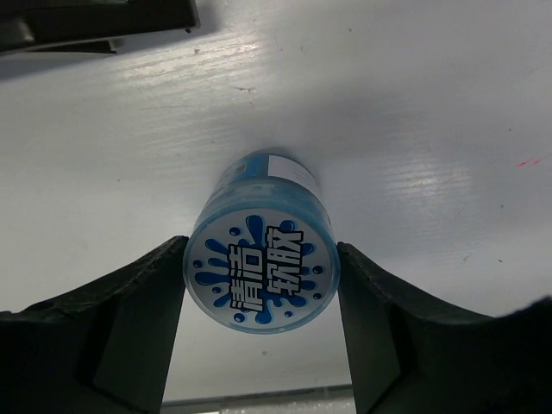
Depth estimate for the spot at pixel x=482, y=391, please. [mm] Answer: 49 millimeters
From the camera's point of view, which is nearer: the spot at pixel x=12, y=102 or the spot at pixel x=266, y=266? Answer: The spot at pixel x=266, y=266
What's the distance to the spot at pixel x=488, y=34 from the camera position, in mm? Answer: 167 millimeters
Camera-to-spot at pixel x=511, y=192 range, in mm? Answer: 201 millimeters
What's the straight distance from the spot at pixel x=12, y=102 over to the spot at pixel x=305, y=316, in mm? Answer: 197 millimeters
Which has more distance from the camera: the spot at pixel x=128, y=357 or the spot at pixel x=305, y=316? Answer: The spot at pixel x=305, y=316
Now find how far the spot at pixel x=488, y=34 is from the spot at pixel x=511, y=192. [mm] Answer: 92 millimeters
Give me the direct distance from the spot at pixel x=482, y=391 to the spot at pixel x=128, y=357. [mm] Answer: 80 millimeters
